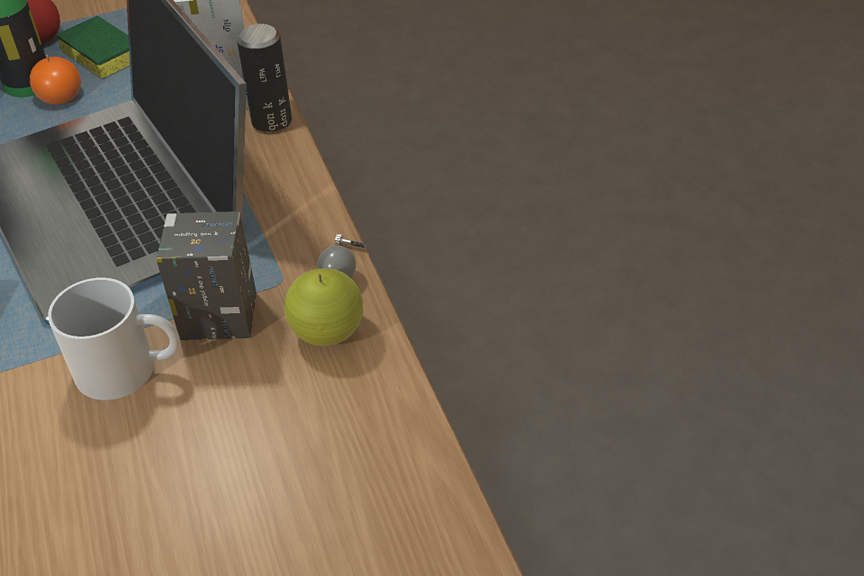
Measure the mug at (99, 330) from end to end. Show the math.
Actual size ≈ 12.1 cm
Endpoints: (61, 292), (148, 379)
Size in pixels = √((148 - 61)² + (379 - 292)²) = 123 px
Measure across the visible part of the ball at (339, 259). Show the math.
Actual size ≈ 4.0 cm
Endpoints: (320, 254), (355, 264)
Size in pixels = √((355 - 320)² + (264 - 254)²) = 36 px
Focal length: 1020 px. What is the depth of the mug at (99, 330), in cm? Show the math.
Depth = focal length · actual size / size in pixels = 1020 · 12.1 / 123 = 100.3 cm
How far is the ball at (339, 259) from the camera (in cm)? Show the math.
Depth = focal length · actual size / size in pixels = 1020 · 4.0 / 36 = 113.3 cm
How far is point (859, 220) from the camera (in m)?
2.477
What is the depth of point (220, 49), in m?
1.291
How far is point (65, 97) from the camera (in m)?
1.354
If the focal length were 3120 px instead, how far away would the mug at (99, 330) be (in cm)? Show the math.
Depth = focal length · actual size / size in pixels = 3120 · 12.1 / 123 = 306.9 cm
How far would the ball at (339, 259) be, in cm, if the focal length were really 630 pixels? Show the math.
Depth = focal length · actual size / size in pixels = 630 · 4.0 / 36 = 70.0 cm
